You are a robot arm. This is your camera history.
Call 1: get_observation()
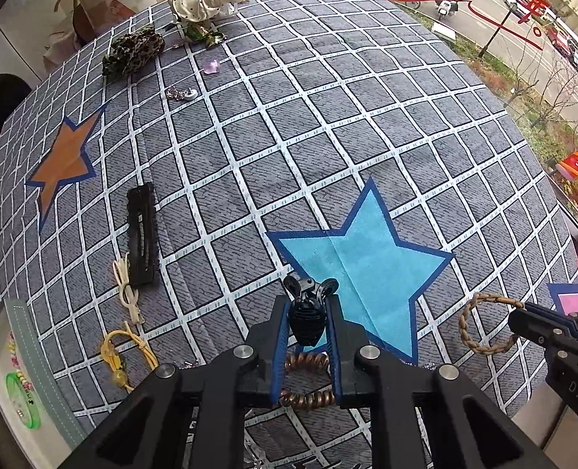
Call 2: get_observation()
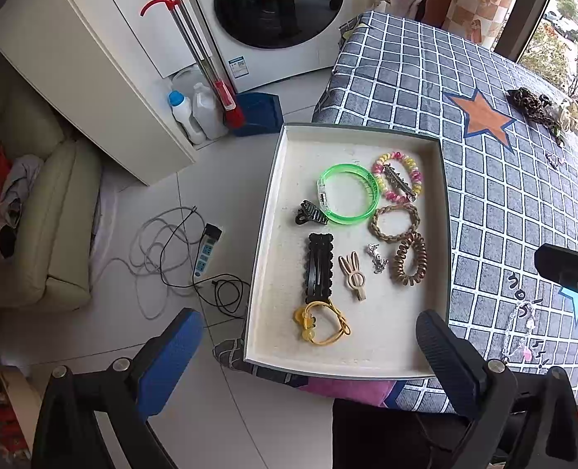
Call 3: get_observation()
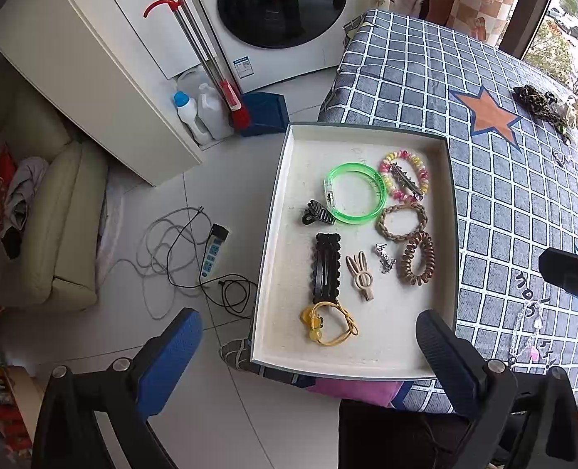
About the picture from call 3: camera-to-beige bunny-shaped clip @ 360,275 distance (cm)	27.7
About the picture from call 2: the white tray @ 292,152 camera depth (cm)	34.2
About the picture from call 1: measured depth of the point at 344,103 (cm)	20.2
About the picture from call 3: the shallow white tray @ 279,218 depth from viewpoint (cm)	31.3
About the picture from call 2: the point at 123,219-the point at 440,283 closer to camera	point at 440,283
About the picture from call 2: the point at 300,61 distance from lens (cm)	100.8
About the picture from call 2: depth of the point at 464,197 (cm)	28.9
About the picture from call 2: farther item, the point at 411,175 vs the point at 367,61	point at 367,61
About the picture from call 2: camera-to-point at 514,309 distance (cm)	23.5
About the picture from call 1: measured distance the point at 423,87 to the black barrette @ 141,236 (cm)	29.8
